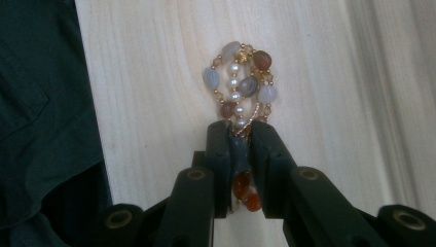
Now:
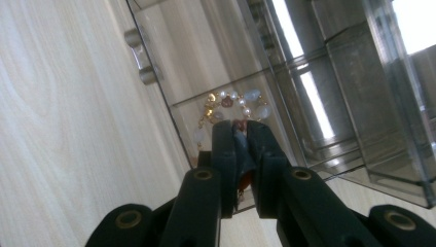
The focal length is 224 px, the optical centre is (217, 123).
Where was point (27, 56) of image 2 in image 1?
[213, 25]
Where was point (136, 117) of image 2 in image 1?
[353, 139]
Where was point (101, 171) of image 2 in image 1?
hidden
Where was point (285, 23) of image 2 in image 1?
out of view
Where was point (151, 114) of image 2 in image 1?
[375, 137]
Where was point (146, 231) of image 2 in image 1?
on the gripper
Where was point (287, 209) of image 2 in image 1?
on the gripper
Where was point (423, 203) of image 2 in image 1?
out of view
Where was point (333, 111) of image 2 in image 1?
out of view
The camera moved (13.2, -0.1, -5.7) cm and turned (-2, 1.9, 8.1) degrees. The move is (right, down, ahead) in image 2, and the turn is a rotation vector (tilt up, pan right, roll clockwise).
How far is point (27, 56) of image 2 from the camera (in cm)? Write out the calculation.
Match in image 1: (213, 25)
Lens distortion: small
Without the rotation = (213, 25) rotated by (2, -1.9, -8.1) degrees = (191, 17)
Disparity in x = 191 − 27 = 164 px
Pixels from centre = 191 − 217 = -26 px
Depth = (focal length × move right − pixels from centre × move ahead) ÷ disparity = (224 × 13.2 − (-26) × (-5.7)) ÷ 164 = (2956.8 − 148.2) ÷ 164 = 2808.6 ÷ 164 = 17.1 cm
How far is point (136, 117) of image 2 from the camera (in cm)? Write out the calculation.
Match in image 1: (353, 139)
Lens distortion: small
Without the rotation = (353, 139) rotated by (2, -1.9, -8.1) degrees = (343, 113)
Disparity in x = 343 − 136 = 207 px
Pixels from centre = 343 − 217 = 126 px
Depth = (focal length × move right − pixels from centre × move ahead) ÷ disparity = (224 × 13.2 − 126 × (-5.7)) ÷ 207 = (2956.8 − (-718.2)) ÷ 207 = 3675 ÷ 207 = 17.8 cm
